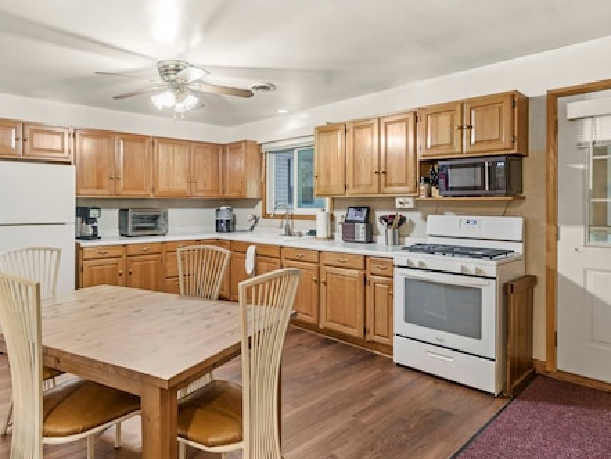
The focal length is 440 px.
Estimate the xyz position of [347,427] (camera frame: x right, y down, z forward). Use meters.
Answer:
(0.23, 1.15, 2.61)

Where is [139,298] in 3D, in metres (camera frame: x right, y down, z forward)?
(-0.96, 0.40, 2.46)

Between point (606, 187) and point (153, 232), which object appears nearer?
point (606, 187)

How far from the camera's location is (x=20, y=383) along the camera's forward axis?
5.40 ft

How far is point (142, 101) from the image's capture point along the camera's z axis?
179 inches

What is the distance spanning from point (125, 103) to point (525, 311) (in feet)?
14.0

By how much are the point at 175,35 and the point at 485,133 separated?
7.78 ft

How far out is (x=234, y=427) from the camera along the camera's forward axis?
1713mm

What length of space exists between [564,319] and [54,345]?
3394mm

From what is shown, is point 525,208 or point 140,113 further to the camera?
point 140,113

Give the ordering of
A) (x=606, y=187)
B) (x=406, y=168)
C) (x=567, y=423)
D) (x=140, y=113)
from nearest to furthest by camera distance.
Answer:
(x=567, y=423) < (x=606, y=187) < (x=406, y=168) < (x=140, y=113)

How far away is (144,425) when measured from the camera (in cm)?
148

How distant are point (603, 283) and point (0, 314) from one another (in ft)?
11.9

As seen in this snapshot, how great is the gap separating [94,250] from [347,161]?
2661mm

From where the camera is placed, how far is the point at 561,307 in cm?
345

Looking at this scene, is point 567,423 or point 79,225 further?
point 79,225

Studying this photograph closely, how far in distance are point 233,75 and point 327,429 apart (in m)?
2.77

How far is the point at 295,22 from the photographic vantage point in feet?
8.72

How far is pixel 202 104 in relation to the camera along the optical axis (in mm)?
4528

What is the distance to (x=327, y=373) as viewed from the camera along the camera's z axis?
342cm

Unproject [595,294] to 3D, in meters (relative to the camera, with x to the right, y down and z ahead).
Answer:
(2.03, 0.46, 3.30)

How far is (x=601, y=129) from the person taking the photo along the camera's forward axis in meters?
3.22

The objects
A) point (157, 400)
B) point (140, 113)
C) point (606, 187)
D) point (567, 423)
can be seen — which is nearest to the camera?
point (157, 400)
